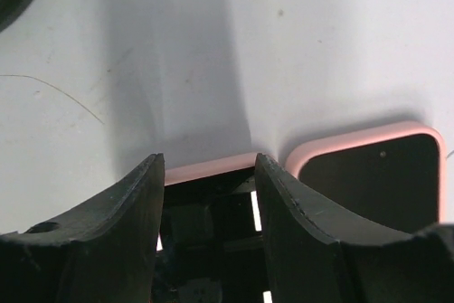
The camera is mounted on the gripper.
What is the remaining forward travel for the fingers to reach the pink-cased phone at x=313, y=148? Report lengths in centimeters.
Ignoring sideways offset, the pink-cased phone at x=313, y=148 is ahead of the fingertips along the tool axis by 0.9 cm.

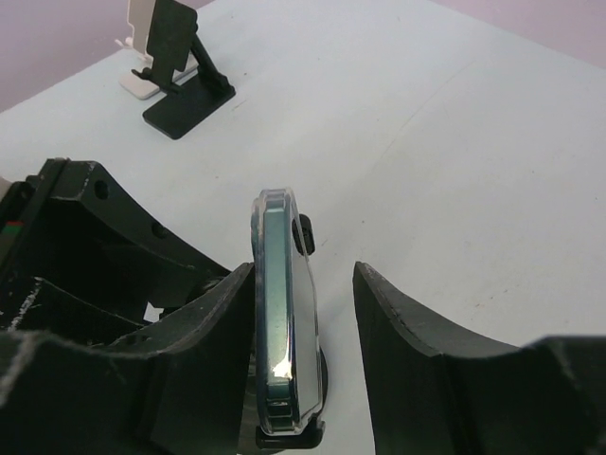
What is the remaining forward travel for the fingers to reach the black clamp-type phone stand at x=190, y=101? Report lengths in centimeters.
Ignoring sideways offset, the black clamp-type phone stand at x=190, y=101 is ahead of the fingertips along the tool axis by 36.2 cm.

